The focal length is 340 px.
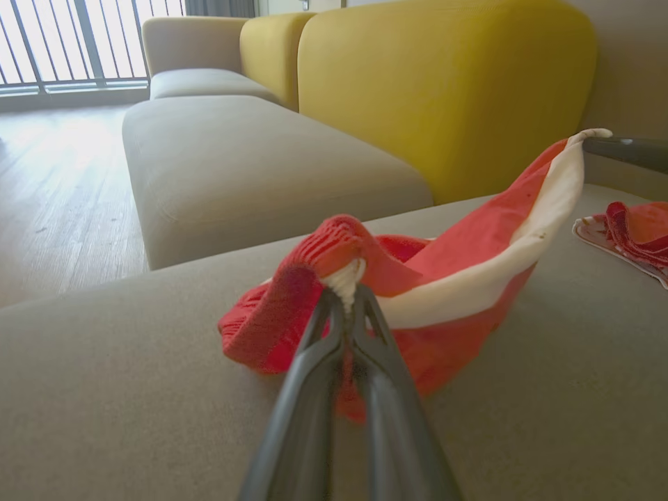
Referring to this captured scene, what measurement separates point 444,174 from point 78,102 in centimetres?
292.1

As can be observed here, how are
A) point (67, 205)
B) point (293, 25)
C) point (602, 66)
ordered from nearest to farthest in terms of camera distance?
point (602, 66), point (67, 205), point (293, 25)

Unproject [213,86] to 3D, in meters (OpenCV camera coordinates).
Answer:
(-0.512, -0.697, 1.434)

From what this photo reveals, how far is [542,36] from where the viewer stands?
59.6 centimetres

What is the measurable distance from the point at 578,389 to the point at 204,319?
0.937 ft

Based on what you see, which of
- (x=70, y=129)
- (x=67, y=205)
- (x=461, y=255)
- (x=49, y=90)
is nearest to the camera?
(x=461, y=255)

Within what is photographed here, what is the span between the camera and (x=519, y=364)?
0.806ft

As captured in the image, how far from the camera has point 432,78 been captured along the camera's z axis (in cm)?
72.3

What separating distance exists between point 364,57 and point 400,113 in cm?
24.5

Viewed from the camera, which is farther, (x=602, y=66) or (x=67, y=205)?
(x=67, y=205)

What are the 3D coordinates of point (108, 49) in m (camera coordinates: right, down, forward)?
(-1.710, -1.522, 2.516)

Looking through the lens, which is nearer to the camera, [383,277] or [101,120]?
[383,277]

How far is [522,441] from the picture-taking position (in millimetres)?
201

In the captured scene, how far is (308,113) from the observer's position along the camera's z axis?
4.537 feet

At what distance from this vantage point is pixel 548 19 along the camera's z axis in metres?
0.589

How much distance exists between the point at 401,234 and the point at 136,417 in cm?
30.7

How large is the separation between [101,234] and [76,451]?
41.52 inches

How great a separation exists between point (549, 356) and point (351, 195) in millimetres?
450

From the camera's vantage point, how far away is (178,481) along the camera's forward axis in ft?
0.606

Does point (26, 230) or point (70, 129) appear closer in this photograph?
point (26, 230)

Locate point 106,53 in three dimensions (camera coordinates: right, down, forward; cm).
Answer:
(-173.0, -149.3, 252.4)

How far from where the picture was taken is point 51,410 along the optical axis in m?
0.221

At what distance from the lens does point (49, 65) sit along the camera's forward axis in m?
2.404
